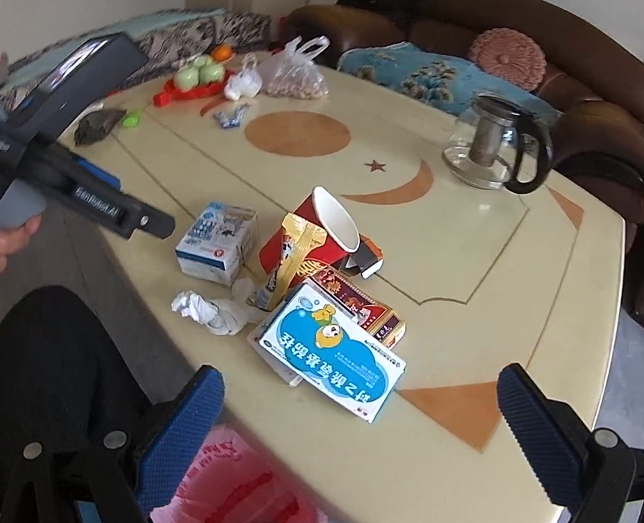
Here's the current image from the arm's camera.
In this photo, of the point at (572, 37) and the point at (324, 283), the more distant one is the point at (572, 37).
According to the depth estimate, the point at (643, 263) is 87.4 centimeters from the camera.
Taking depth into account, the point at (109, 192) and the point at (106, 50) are 8.5 centimeters apart.
